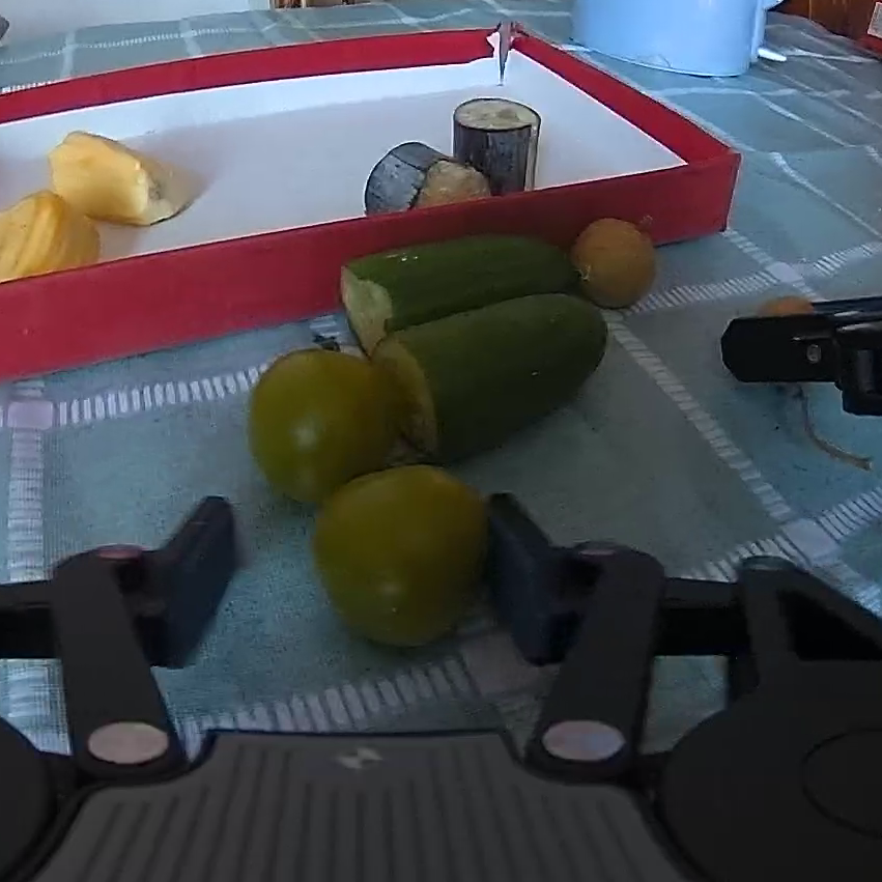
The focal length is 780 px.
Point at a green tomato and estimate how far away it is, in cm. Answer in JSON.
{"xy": [400, 555], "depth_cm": 13.3}
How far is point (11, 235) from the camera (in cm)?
23.0
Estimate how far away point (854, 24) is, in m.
0.810
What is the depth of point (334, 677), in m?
0.141
